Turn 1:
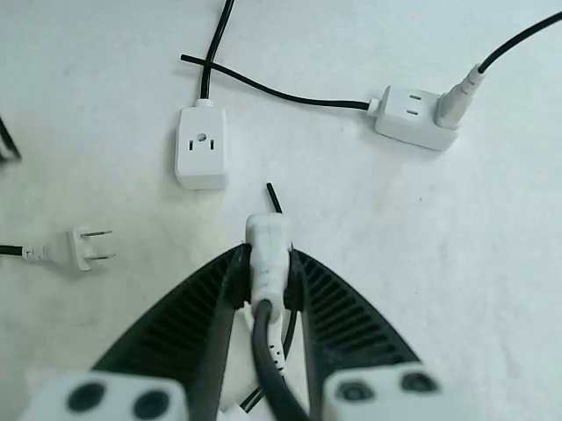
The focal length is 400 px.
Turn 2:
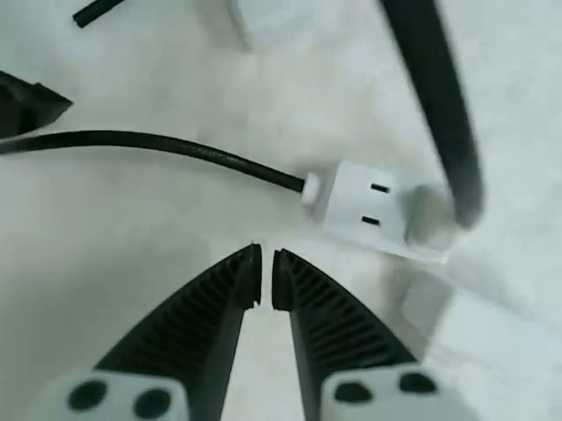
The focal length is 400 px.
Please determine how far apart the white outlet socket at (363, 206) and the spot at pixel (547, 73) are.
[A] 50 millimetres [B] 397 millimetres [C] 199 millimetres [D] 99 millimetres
[D] 99 millimetres
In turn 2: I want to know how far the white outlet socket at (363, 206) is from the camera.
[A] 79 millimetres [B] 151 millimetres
[B] 151 millimetres
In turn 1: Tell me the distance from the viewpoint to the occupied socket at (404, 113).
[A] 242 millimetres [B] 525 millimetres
[A] 242 millimetres
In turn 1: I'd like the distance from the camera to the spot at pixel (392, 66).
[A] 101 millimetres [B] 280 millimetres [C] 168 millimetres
[B] 280 millimetres
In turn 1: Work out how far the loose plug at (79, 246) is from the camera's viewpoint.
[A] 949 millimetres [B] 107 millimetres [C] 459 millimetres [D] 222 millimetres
[D] 222 millimetres
